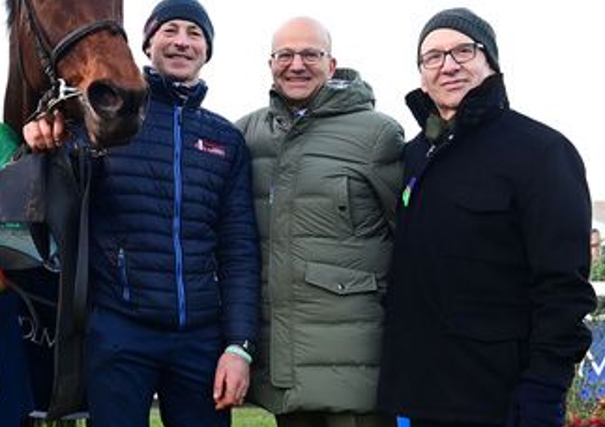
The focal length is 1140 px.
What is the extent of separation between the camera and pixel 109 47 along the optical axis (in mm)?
3124

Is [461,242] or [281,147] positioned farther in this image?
[281,147]

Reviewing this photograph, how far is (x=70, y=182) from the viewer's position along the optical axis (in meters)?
3.20

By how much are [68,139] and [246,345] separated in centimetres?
83

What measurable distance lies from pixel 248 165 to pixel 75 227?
27.8 inches

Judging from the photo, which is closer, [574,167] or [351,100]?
[574,167]

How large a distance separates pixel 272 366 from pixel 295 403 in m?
0.15

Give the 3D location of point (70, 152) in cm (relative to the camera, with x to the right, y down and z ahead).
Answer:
(-66, -18, 323)

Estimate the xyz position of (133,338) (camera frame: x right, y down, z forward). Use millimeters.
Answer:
(-500, 369, 3337)

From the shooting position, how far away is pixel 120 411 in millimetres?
3328

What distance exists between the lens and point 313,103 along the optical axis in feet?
12.2

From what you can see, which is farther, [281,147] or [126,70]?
[281,147]

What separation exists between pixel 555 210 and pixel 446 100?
1.59ft

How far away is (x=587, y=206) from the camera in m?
3.15

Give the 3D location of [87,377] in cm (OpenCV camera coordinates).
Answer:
(-64, 49, 335)

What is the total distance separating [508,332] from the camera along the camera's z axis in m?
3.10

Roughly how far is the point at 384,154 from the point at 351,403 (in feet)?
2.62

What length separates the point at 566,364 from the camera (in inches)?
117

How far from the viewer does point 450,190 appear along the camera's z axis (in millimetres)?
3245

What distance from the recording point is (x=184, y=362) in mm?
3413

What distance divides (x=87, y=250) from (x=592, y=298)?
1.38 m
